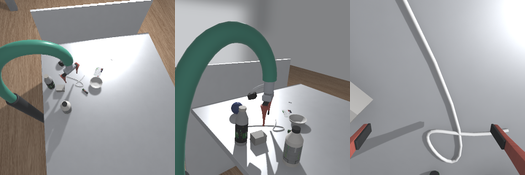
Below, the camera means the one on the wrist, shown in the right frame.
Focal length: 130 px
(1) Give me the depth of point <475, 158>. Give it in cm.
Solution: 19 cm
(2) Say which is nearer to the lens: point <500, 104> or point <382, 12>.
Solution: Point <382, 12>
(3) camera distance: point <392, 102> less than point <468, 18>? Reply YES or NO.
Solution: NO
